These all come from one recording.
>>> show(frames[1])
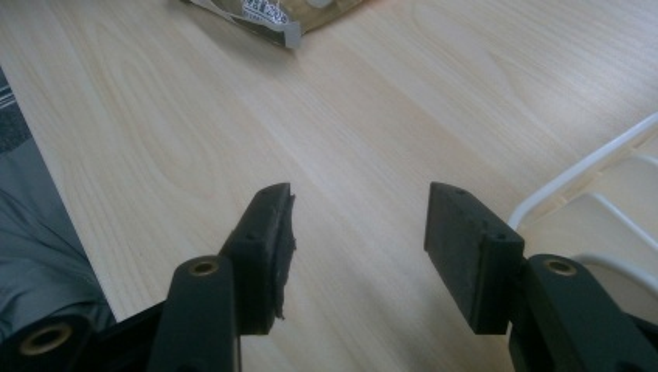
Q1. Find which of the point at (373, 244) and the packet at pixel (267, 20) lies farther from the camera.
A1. The packet at pixel (267, 20)

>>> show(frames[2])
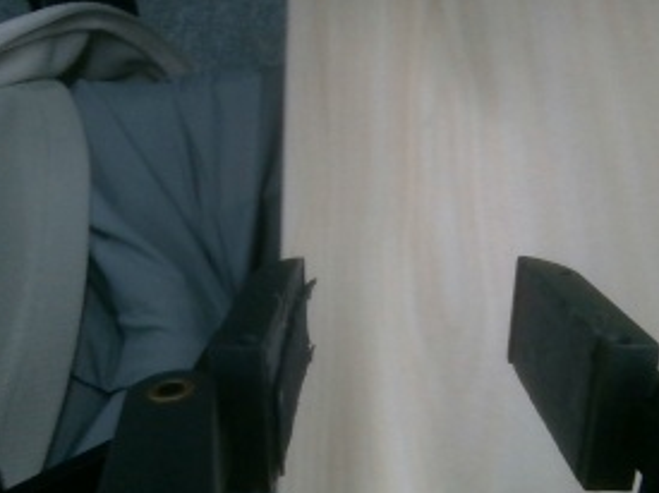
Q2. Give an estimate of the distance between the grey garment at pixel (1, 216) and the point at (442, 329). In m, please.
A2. 0.179 m

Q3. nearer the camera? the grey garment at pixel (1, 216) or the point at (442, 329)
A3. The point at (442, 329)

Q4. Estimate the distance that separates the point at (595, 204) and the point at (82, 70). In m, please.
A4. 0.306 m

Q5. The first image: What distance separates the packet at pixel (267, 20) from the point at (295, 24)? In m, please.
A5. 0.017 m

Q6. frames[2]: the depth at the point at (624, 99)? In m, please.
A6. 0.221 m

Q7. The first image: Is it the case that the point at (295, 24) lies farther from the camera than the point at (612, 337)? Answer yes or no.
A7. Yes

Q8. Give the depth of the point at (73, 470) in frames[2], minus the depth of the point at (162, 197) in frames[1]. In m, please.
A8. -0.111 m

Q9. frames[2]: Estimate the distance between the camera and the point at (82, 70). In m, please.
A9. 0.336 m

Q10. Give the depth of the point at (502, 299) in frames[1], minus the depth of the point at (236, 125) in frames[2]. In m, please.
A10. -0.201 m

